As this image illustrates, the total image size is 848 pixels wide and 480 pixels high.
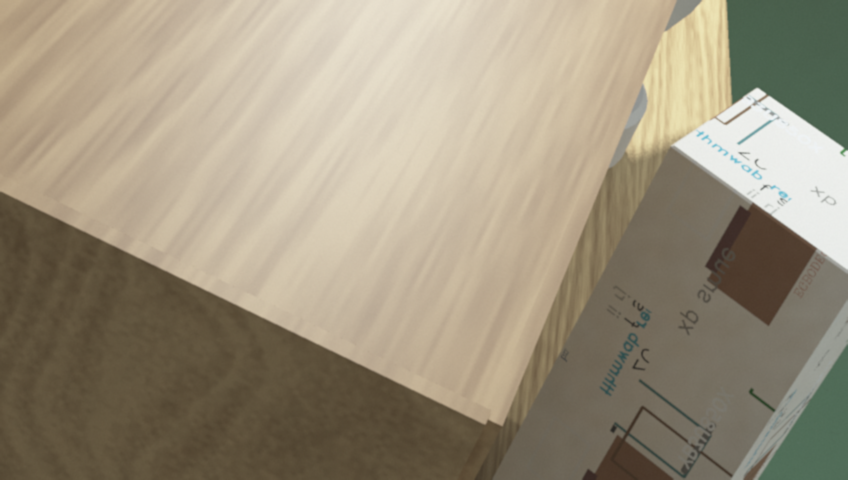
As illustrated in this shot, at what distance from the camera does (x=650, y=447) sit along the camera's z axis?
0.679 m

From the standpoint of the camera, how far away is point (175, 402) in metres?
0.430

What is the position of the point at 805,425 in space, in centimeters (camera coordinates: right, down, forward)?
(41.8, 20.3, 209.4)

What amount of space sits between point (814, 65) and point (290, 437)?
238.7 cm

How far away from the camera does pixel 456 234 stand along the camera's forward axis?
0.455 m

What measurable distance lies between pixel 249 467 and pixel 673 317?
0.253m

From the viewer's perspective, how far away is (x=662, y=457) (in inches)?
26.66

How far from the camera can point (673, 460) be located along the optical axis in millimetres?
675

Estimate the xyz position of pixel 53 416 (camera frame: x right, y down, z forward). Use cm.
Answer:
(-8.6, 4.1, 44.3)

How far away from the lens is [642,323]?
661 millimetres

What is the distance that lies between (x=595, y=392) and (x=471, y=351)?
0.266m

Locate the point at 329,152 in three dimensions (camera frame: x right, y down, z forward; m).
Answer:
(-0.023, -0.021, 0.463)

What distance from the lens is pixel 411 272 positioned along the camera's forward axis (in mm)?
439

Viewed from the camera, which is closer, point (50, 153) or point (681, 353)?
point (50, 153)

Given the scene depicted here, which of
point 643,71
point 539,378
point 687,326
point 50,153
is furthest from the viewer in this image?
point 539,378

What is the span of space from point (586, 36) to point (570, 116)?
43mm

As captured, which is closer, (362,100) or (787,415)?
(362,100)

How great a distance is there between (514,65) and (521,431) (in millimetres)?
225

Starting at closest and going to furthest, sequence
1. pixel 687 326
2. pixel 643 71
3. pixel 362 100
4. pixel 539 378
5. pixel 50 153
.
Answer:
1. pixel 50 153
2. pixel 362 100
3. pixel 643 71
4. pixel 687 326
5. pixel 539 378

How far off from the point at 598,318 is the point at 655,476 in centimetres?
6.2

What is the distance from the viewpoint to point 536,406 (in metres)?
0.703

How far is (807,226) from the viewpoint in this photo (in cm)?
61.9
